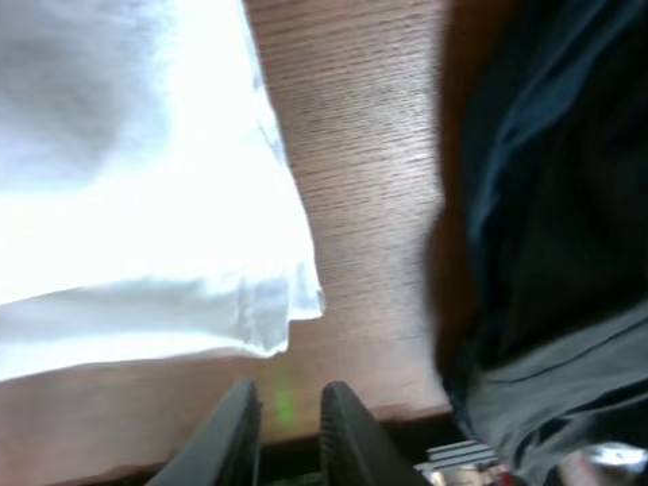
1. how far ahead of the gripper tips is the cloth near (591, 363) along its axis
6.7 cm
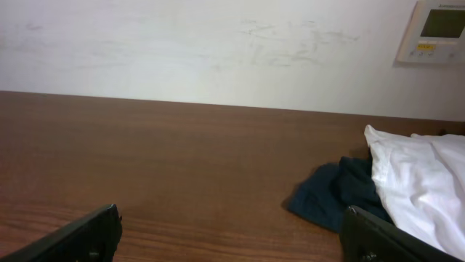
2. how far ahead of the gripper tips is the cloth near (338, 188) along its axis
20.5 cm
